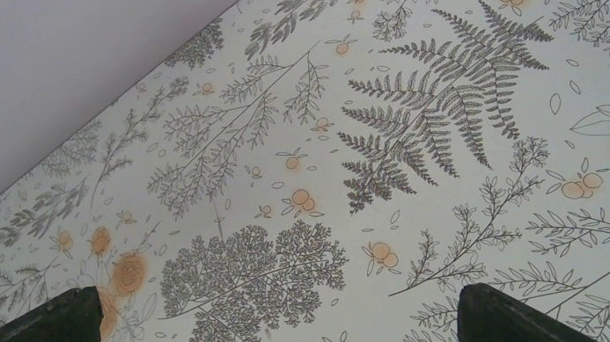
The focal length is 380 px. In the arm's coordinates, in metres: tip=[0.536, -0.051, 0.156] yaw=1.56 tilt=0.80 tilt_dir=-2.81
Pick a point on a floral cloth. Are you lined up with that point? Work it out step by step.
Floral cloth: at (291, 179)
Where the gripper would land if lowered straight down: (357, 296)
Offset right in the image ≈ -0.038 m
Offset up in the image ≈ 0.074 m
Image right, in the arm's axes = (cos(yaw), sin(yaw)) = (cos(1.56), sin(1.56)) = (0.011, 1.000)
Image up, in the arm's axes = (-sin(yaw), cos(yaw)) = (-1.000, 0.011)
Move = offset right × image right + offset up × image up = -0.038 × (0.011, 1.000) + 0.074 × (-1.000, 0.011) = (-0.074, -0.037) m
New position = tip + move = (0.536, -0.051) + (-0.074, -0.037) = (0.462, -0.088) m
Length of the move = √((-0.074)² + (-0.037)²) = 0.083 m
Lined up (within 0.02 m)? 0.083 ≥ 0.02, so no
